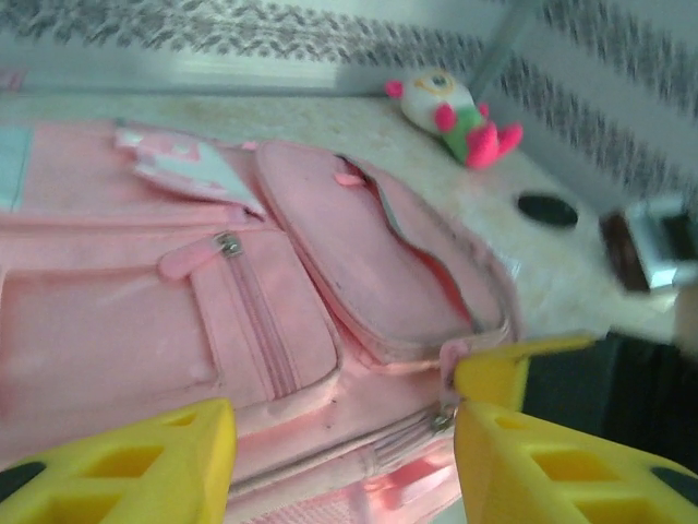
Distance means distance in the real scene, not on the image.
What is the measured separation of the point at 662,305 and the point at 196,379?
632 mm

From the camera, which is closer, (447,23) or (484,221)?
(484,221)

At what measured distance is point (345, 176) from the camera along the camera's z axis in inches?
14.22

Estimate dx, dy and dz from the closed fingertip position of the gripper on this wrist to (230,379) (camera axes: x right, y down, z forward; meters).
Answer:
(-0.048, 0.014, 0.088)

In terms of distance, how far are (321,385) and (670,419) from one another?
137 millimetres

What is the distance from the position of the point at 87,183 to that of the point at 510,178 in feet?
1.998

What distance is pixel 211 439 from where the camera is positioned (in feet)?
0.258

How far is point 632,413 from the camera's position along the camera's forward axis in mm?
171

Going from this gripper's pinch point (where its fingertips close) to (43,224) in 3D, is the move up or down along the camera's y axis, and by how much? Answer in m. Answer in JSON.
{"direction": "up", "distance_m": 0.054}

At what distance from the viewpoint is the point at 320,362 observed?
0.640 ft

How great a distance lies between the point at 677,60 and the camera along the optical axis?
0.630 meters

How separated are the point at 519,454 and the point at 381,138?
596 mm

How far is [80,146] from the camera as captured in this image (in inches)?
10.21

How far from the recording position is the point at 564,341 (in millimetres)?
199

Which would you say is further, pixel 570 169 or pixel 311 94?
pixel 570 169

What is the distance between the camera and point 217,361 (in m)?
0.186

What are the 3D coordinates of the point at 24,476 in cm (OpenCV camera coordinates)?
(-4.6, 3.1, 6.1)

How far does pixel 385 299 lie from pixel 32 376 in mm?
180

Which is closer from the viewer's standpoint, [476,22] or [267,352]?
[267,352]

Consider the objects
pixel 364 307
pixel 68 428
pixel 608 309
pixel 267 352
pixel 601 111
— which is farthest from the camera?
pixel 601 111

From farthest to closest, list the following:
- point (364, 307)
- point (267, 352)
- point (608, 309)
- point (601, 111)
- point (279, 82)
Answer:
point (601, 111) → point (279, 82) → point (608, 309) → point (364, 307) → point (267, 352)

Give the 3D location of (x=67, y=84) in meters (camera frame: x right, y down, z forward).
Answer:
(-0.305, -0.201, 0.471)

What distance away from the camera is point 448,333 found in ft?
0.869

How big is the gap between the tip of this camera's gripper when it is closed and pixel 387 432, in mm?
117

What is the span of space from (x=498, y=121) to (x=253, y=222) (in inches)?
30.42

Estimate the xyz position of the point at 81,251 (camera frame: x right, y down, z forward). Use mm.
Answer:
(-122, -7, 200)

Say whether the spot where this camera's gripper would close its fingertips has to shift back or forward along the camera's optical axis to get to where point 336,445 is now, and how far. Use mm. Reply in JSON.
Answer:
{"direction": "forward", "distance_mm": 91}
